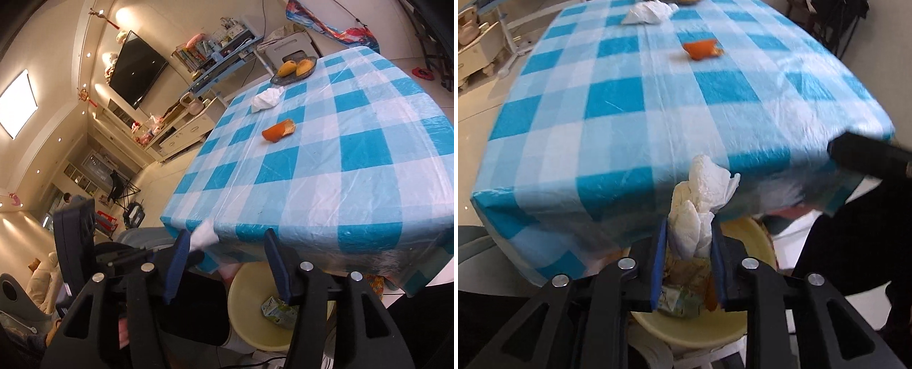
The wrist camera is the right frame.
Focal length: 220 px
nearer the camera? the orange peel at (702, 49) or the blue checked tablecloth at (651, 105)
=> The blue checked tablecloth is the nearer one.
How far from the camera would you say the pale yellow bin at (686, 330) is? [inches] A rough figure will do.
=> Around 11 inches.
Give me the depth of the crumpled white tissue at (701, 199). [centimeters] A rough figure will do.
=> Roughly 12 centimeters from the viewpoint.
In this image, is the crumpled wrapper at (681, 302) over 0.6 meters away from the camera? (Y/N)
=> N
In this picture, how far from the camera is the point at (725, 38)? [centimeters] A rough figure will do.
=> Somewhere near 26 centimeters.
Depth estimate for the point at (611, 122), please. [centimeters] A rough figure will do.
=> Estimated at 17 centimeters.
